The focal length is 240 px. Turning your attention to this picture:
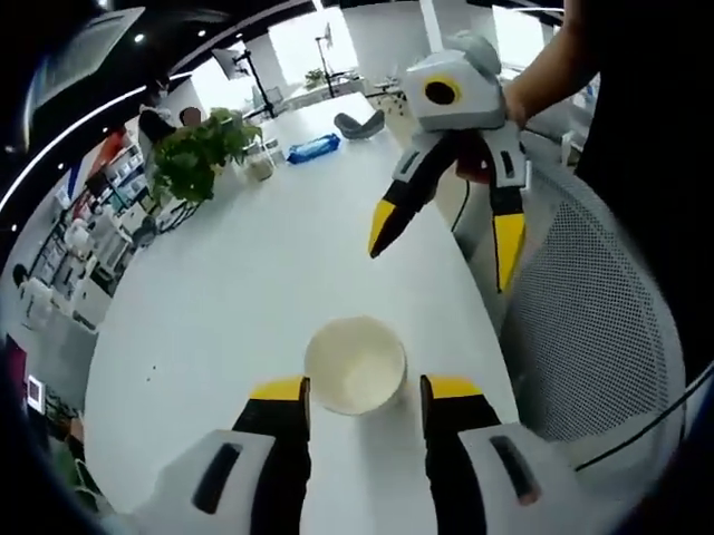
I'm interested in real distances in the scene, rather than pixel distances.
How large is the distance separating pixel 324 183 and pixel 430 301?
1.330 ft

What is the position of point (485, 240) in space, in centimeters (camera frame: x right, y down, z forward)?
(18.5, -4.1, 32.0)

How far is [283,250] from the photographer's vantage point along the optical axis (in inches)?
16.81

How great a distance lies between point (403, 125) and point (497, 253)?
3398mm

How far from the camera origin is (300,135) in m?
0.93

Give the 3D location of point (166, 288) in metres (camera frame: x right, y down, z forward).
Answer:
(-0.511, 0.055, 0.458)

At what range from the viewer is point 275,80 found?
3.77m

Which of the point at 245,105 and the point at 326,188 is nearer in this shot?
the point at 326,188

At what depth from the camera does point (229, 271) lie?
0.43 meters

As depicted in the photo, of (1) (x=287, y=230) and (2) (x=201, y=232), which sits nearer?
(1) (x=287, y=230)

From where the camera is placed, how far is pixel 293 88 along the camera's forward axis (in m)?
3.96

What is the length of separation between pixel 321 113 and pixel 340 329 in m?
1.39

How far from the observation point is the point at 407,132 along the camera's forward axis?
2.67 meters

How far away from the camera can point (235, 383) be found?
0.890 feet

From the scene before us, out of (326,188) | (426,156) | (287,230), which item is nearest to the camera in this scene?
(426,156)

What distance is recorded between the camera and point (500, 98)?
12.3cm

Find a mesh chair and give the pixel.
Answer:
(607, 323)

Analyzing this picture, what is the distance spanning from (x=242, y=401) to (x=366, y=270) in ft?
0.87
